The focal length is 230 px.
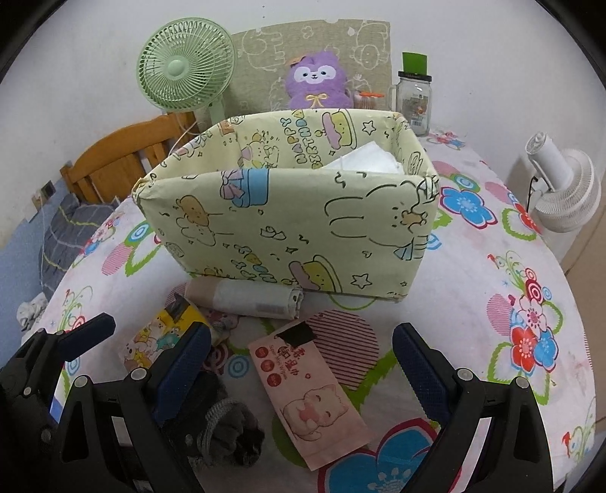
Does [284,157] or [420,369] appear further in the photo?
[284,157]

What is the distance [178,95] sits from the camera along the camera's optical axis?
0.320 m

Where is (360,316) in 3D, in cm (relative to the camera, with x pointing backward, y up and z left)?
(-15.5, -3.9, -4.1)

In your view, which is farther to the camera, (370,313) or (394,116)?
(394,116)

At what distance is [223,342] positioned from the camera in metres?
0.153

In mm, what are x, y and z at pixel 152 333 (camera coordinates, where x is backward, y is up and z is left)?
(-135, -52, 105)

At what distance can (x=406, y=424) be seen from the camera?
0.329ft

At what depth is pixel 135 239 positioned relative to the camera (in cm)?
25.6

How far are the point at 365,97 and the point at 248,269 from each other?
45.6 cm

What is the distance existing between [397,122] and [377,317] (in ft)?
0.559

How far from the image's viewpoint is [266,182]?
0.343 feet

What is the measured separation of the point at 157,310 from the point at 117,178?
2.944 feet

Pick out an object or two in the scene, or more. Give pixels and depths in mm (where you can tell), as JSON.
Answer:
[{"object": "floral tablecloth", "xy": [474, 303], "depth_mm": 143}, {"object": "green desk fan", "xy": [186, 72]}, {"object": "purple plush toy", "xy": [318, 82], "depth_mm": 377}, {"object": "glass jar", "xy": [415, 102]}, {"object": "pale yellow cartoon-print storage box", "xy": [303, 228], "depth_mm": 122}, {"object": "pink wet-wipe packet", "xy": [309, 394], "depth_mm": 114}]

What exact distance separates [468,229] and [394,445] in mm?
212

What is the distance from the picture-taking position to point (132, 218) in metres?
0.300

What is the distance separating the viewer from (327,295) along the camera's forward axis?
16.9cm

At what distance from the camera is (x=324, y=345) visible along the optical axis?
5.66 inches

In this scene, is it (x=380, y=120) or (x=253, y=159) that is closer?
(x=380, y=120)
